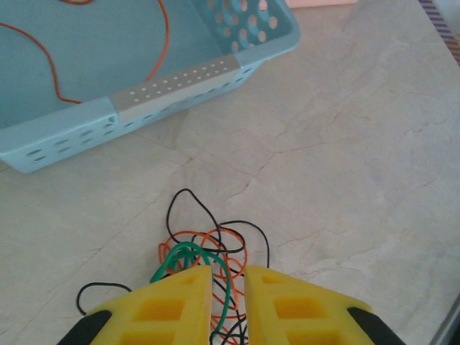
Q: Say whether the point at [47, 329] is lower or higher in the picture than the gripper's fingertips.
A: lower
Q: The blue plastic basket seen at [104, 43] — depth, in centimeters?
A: 22.6
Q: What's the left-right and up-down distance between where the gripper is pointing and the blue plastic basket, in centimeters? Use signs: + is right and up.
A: (-9.8, 6.8)
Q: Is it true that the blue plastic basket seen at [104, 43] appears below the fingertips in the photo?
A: no
